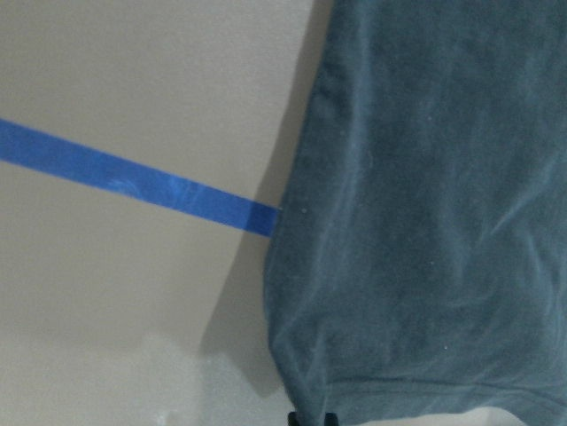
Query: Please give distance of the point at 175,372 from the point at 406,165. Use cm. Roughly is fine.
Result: around 11 cm
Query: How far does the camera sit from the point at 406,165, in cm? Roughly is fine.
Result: around 14 cm
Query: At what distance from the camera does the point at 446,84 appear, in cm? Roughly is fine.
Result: around 14 cm
